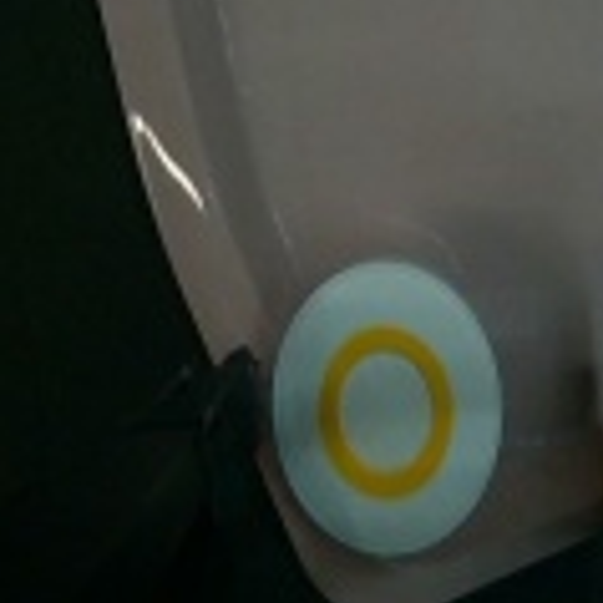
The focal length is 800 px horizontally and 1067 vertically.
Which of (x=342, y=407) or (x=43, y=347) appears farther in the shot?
(x=43, y=347)

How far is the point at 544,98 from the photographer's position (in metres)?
0.148

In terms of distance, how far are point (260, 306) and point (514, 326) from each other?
0.049m

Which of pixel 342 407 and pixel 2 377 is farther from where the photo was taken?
pixel 2 377

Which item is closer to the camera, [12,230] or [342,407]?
[342,407]

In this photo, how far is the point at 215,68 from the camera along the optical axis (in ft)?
0.496

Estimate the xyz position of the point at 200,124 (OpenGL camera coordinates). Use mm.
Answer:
(-18, 25, -150)

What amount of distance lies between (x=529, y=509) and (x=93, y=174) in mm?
97

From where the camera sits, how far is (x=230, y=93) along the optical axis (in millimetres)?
152

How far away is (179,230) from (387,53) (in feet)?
0.152

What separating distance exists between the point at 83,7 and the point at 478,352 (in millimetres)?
88

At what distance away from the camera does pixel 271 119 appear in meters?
0.153

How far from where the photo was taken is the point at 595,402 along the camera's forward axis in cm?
15.4

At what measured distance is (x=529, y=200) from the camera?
0.150 m

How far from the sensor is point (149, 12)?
0.147 meters

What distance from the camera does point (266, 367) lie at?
0.153 metres

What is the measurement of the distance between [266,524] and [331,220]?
0.157 ft

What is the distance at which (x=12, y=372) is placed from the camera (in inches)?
6.42

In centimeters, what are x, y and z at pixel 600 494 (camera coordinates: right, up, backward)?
(5.9, -2.8, -15.1)

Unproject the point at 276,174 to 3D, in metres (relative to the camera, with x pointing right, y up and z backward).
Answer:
(-0.004, 0.018, -0.154)
